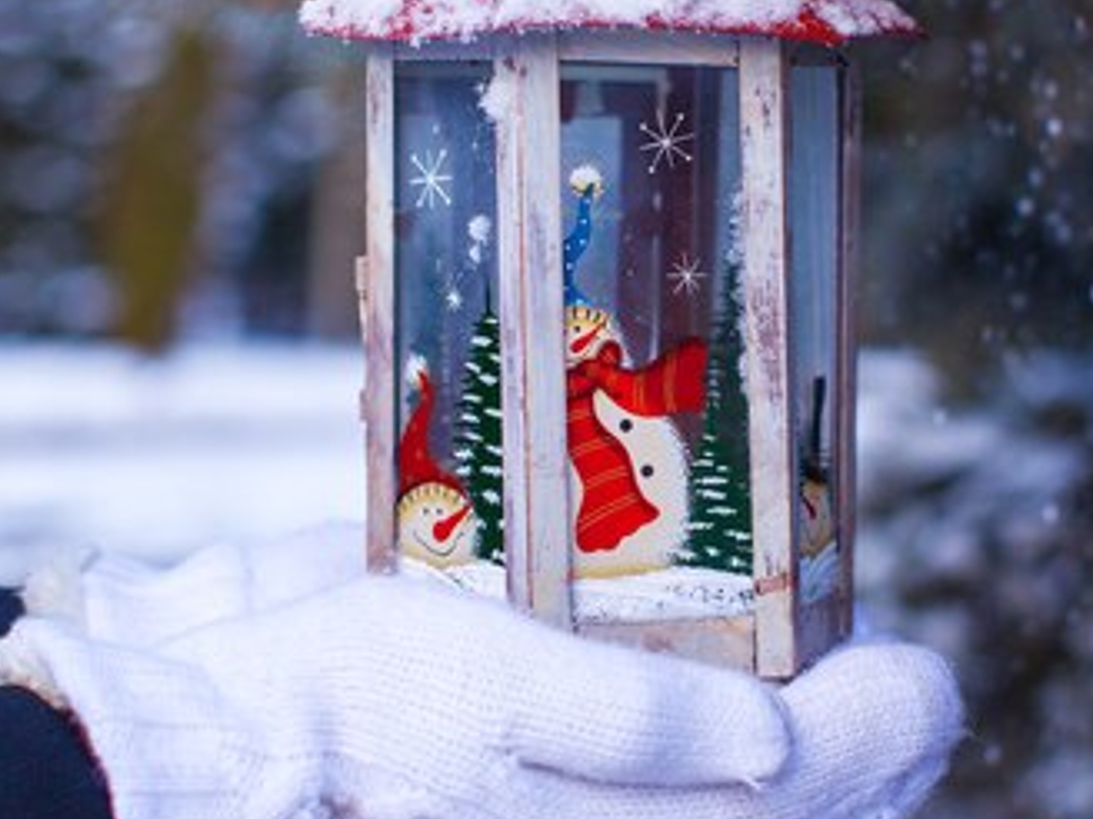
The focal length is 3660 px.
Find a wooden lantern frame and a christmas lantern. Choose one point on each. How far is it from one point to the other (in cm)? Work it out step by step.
Wooden lantern frame: at (541, 331), depth ≈ 89.8 cm
Christmas lantern: at (614, 188), depth ≈ 90.8 cm
Gap in the image plane ≈ 4.0 cm
Depth gap = 90.8 − 89.8 = 1.0 cm
Distance = √(gap in the image plane² + depth gap²) = √(4.0² + 1.0²) = 4.1 cm
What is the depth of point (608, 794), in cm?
88.1
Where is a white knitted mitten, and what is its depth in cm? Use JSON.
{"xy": [474, 757], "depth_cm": 86.2}
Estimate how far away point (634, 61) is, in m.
0.89
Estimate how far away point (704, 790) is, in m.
0.89
